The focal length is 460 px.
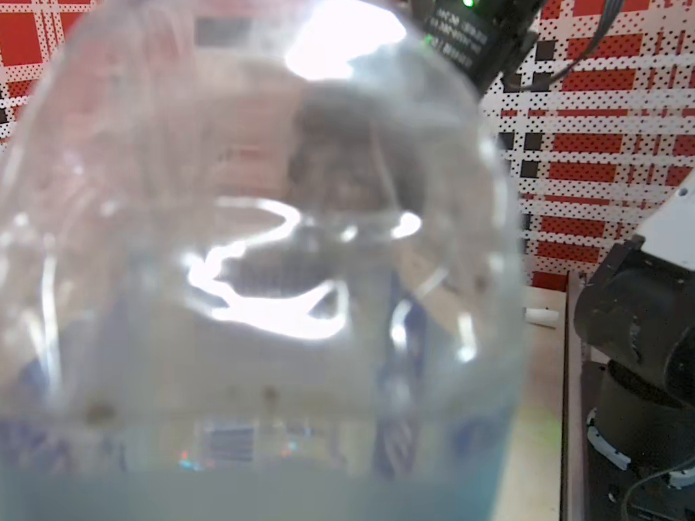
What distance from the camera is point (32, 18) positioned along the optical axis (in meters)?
0.622

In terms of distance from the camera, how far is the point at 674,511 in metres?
0.368

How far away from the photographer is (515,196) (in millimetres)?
693

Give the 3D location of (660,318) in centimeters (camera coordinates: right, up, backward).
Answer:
(18.4, -3.2, -33.4)

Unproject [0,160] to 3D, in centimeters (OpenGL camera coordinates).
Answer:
(-54.2, 14.7, -62.1)

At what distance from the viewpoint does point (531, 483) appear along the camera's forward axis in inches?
15.76

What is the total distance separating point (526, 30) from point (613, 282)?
0.210 meters

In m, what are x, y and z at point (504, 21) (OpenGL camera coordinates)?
(0.061, 0.091, -0.202)

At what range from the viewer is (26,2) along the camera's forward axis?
0.605 metres

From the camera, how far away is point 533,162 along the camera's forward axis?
67.1 centimetres

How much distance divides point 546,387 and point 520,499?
5.39 inches

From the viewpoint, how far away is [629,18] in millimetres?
582

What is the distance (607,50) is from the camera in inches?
23.64

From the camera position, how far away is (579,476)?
0.409 meters
